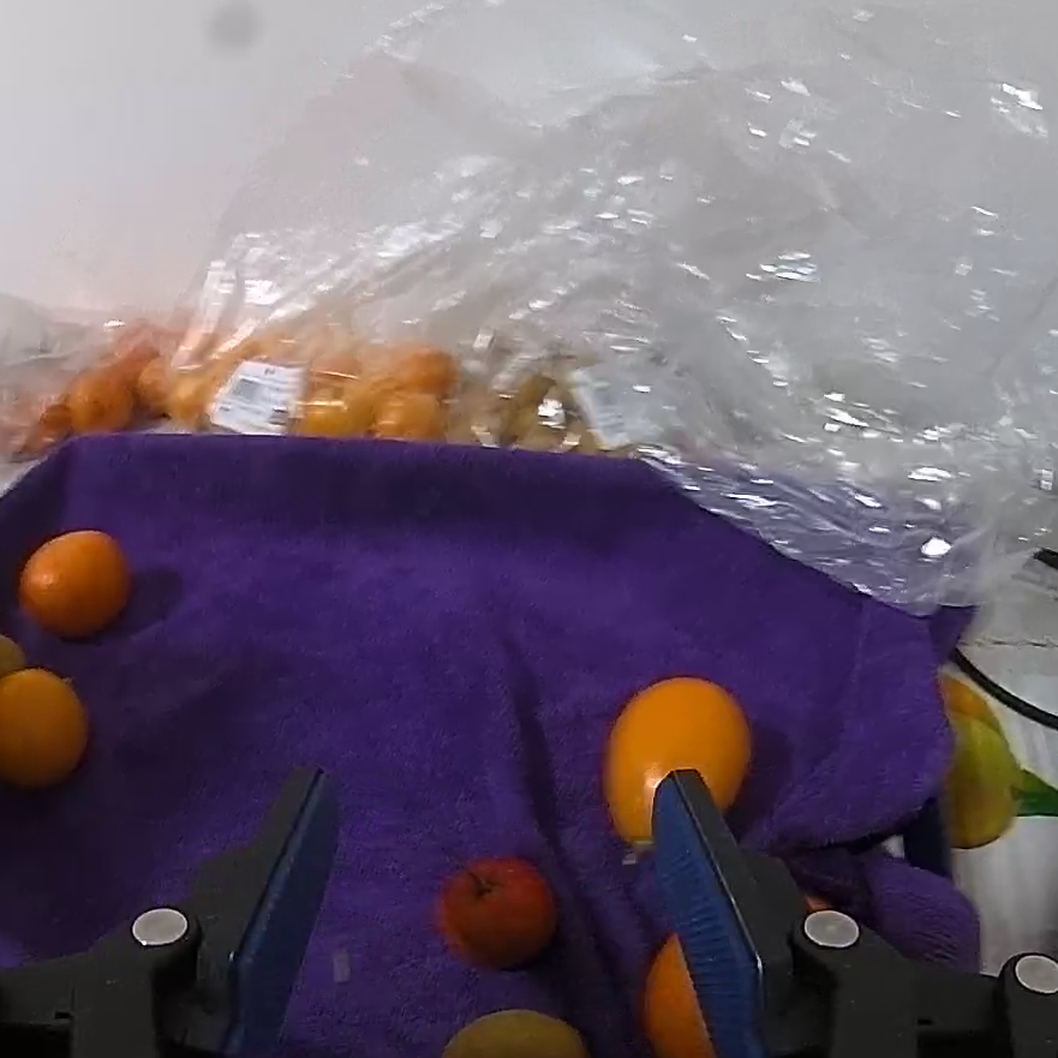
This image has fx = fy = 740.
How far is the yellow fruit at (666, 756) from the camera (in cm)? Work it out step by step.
True size ≈ 3.4 cm
Endpoints: (604, 784), (746, 722)
Apparent size = √((746 − 604)² + (784 − 722)²) = 155 px
Depth = focal length × true size / apparent size = 740 × 3.4 / 155 = 16.2 cm
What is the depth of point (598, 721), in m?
0.191
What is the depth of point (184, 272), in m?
0.429
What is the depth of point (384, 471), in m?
0.258
